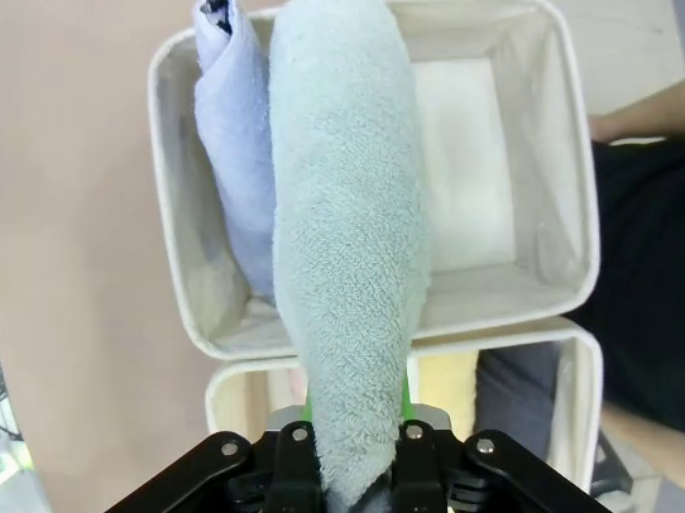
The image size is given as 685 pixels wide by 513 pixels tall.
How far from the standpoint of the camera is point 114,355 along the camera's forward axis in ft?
1.436

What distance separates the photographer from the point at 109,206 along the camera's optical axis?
418 mm

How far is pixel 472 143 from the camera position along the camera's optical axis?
1.316 ft

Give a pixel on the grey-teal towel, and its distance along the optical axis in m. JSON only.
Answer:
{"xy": [348, 249], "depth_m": 0.122}

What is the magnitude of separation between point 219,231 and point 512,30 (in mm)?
283

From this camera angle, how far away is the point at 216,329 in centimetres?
31.6

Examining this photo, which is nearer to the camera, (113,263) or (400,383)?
(400,383)

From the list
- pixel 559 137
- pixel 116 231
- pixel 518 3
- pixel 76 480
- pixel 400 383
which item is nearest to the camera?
pixel 400 383

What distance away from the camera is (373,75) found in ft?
0.493

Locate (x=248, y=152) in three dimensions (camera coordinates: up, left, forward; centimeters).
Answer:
(6.7, 6.1, 28.8)

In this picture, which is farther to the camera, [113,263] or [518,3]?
[113,263]

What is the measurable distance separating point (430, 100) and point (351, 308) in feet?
1.084

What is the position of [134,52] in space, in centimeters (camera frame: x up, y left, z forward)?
(20.5, 20.9, 39.8)

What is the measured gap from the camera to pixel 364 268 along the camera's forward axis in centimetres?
12.1

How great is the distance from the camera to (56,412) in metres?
0.450

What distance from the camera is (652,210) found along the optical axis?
0.372 m

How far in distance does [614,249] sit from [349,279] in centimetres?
39.9

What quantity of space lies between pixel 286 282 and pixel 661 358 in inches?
15.22

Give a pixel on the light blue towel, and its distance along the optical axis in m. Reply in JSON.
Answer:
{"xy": [231, 159], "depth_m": 0.293}
